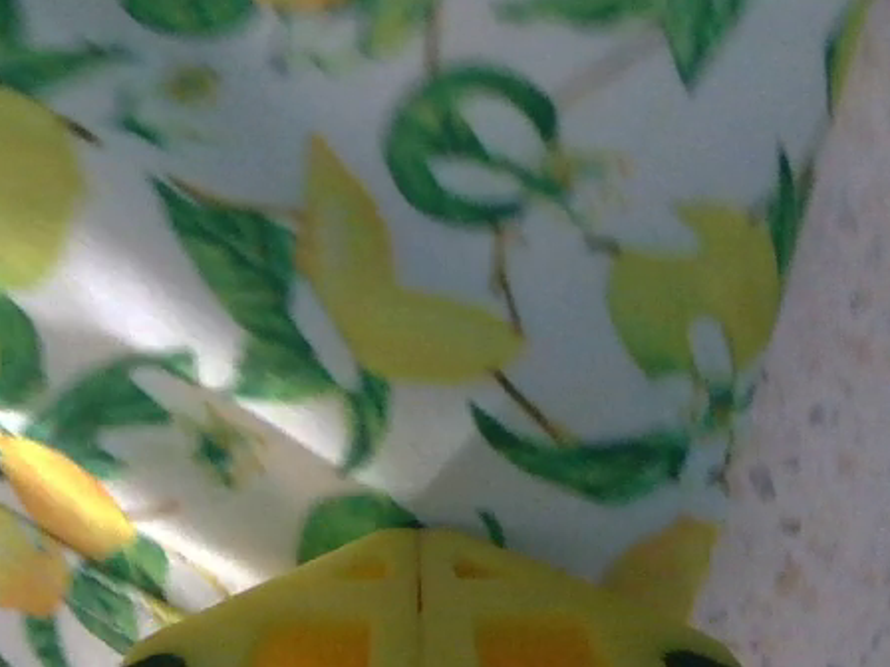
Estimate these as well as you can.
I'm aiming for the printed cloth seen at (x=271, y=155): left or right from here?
left

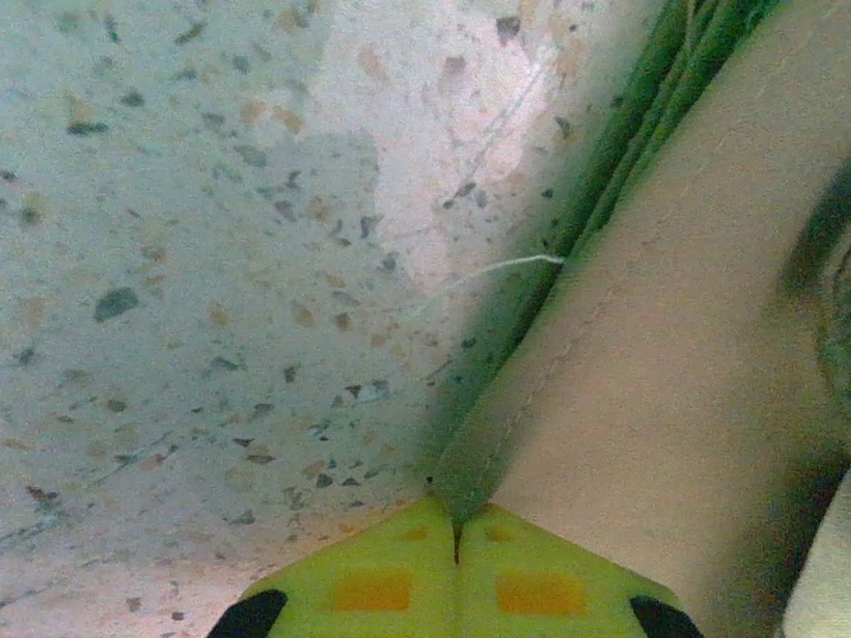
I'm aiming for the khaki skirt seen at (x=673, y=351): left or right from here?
right

